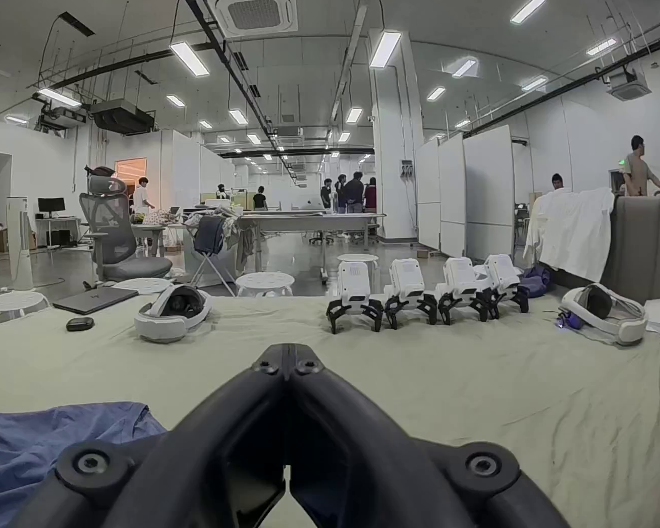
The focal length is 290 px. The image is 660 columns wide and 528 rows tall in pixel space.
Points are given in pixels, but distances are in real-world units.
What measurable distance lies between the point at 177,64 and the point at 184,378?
734.4cm

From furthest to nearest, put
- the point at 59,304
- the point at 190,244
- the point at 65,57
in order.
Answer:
the point at 65,57 > the point at 190,244 > the point at 59,304

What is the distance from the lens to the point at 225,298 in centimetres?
103.9

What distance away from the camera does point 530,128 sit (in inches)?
250.02

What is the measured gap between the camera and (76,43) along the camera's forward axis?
3.227 metres

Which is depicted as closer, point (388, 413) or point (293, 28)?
point (388, 413)

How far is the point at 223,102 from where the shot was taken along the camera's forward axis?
6.565m

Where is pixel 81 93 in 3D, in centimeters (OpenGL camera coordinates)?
(-615.5, 411.5, -431.0)

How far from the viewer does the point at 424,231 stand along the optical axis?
5.365m

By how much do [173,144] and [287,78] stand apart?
3514mm

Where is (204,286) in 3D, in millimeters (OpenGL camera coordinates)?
(-1288, -263, -2763)

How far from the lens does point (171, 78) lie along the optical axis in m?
5.452

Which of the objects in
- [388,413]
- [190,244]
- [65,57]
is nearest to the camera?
[388,413]

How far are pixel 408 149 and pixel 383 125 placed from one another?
774 millimetres

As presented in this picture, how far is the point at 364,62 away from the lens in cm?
580.3

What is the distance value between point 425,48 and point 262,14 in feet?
16.978

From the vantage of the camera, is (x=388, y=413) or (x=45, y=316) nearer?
(x=388, y=413)

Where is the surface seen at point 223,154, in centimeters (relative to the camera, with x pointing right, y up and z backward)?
(-299.7, 309.3, -730.0)

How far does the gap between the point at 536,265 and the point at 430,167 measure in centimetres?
434.0

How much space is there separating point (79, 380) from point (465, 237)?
4091mm

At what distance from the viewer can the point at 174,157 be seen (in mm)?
6024

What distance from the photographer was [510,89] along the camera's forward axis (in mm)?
6199

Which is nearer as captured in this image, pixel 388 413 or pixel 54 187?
pixel 388 413
